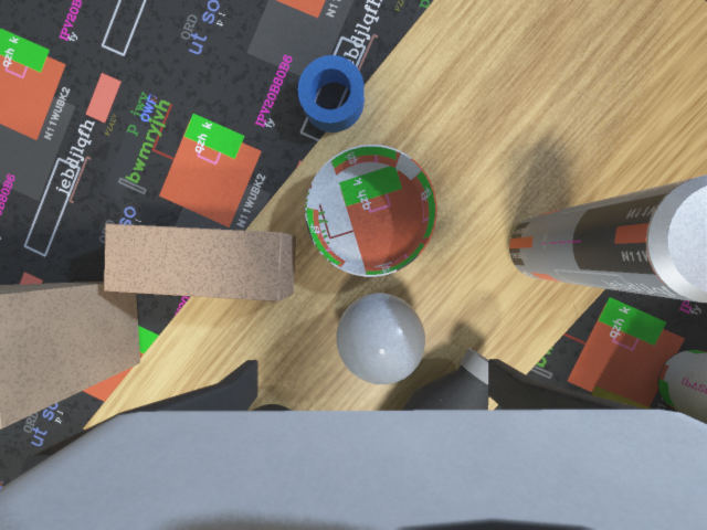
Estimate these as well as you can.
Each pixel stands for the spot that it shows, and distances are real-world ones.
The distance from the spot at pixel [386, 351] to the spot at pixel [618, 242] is 13.4 centimetres.
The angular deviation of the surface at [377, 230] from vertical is 90°.
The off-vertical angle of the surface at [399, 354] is 69°.
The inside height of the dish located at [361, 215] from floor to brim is 2.4 centimetres.
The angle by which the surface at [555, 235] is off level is 90°.
